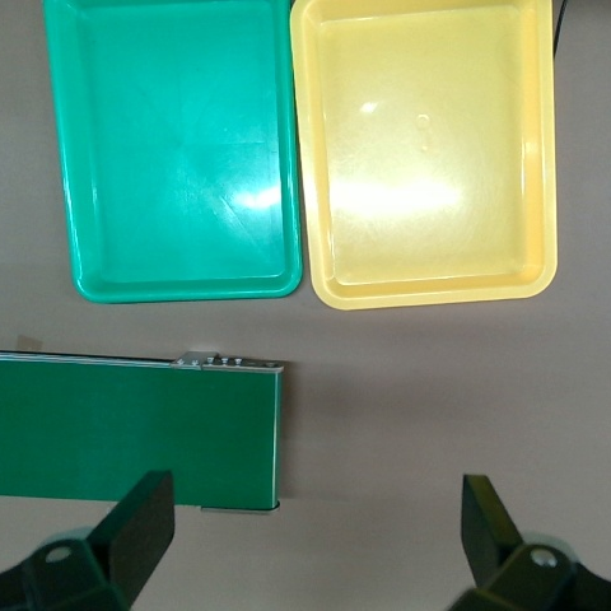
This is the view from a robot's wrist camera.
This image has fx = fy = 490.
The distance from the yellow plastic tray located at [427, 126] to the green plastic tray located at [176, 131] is 27.6 cm.
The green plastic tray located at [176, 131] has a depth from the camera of 54.0 cm.
